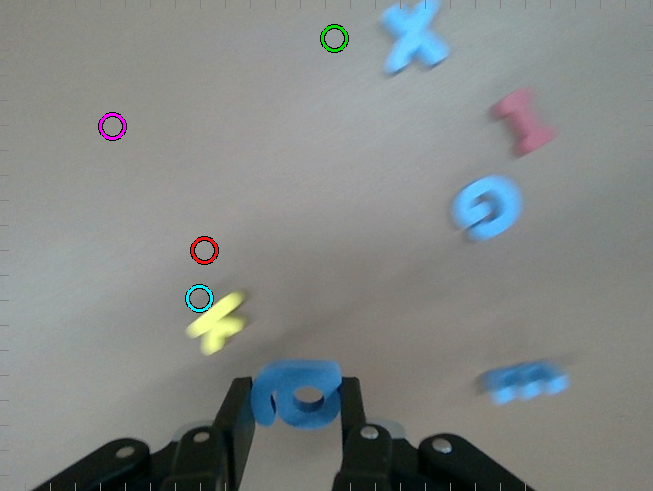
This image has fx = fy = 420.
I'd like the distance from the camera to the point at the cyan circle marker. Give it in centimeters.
24cm
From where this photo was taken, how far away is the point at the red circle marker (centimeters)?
24cm
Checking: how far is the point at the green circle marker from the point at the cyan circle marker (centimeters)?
16cm
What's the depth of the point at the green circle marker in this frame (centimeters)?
22cm
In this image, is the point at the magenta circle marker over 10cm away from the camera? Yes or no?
yes
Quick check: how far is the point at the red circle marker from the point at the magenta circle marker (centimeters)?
9cm
